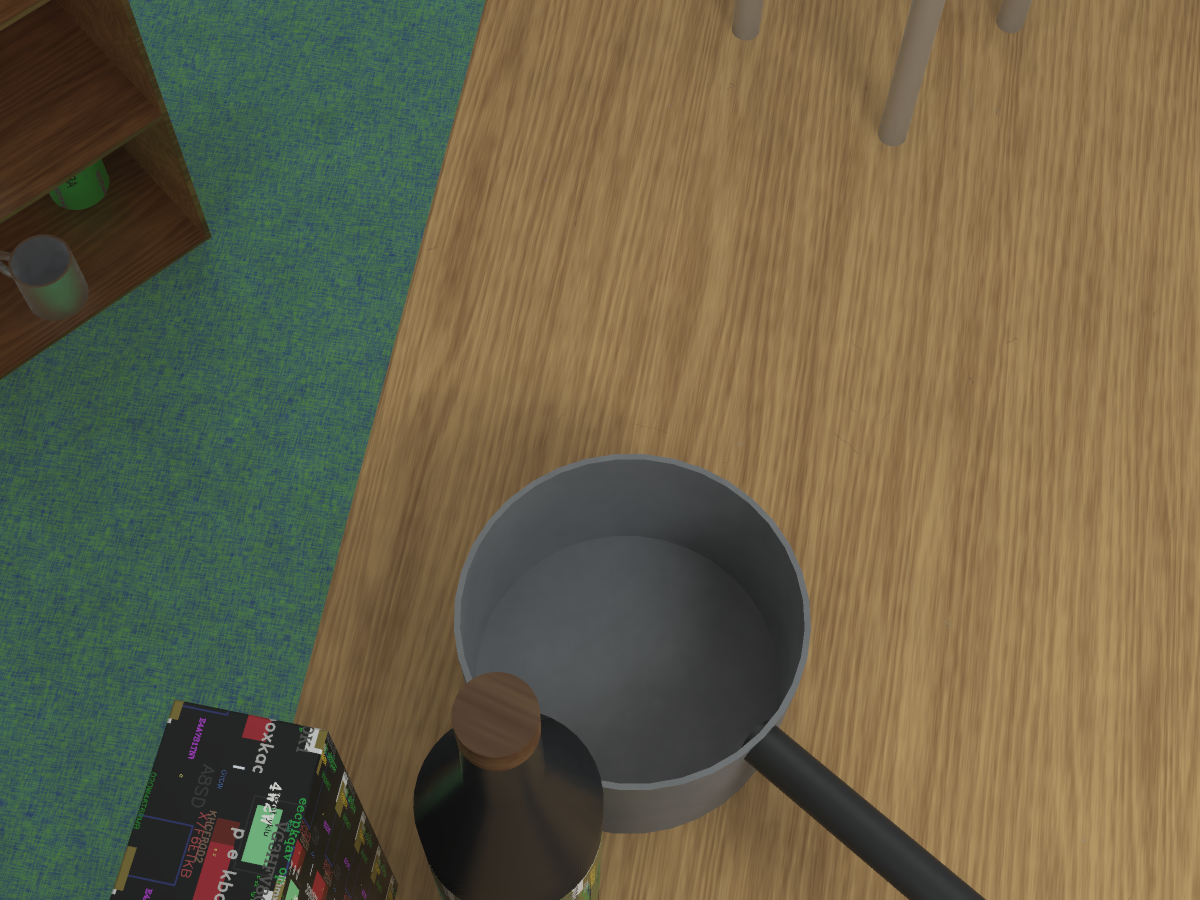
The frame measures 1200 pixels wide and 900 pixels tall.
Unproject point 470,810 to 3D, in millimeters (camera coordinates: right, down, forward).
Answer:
(-48, 134, 640)

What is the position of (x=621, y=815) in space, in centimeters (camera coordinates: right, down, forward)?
(1.0, 17.6, 82.8)

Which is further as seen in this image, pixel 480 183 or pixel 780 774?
pixel 480 183

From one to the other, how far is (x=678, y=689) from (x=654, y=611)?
4.5cm

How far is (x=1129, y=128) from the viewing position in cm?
106.1

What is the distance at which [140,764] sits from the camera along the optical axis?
180.8 cm

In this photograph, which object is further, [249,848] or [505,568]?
[505,568]

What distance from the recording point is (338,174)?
213.8cm

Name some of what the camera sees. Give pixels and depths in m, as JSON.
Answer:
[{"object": "bottle", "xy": [509, 801], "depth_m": 0.626}]

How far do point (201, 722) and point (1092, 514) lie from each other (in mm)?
534

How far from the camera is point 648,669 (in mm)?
900

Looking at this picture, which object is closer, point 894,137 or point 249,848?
point 249,848

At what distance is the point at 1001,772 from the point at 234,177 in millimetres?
1503

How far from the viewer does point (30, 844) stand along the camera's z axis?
1.770m

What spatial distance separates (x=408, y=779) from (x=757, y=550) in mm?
213

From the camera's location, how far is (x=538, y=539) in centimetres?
90.1

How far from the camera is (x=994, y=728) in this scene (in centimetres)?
89.2

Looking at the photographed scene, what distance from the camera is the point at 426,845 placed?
67.4 centimetres
